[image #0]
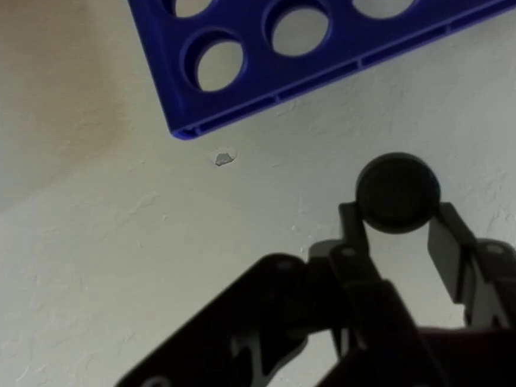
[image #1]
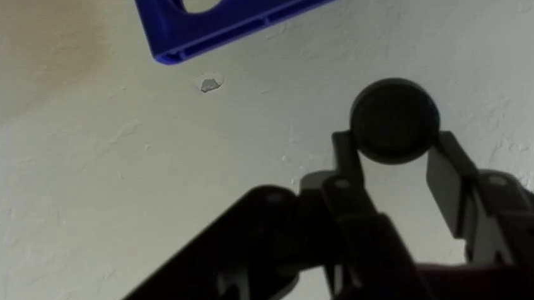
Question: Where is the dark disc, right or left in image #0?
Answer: right

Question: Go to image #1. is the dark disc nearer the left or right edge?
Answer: right

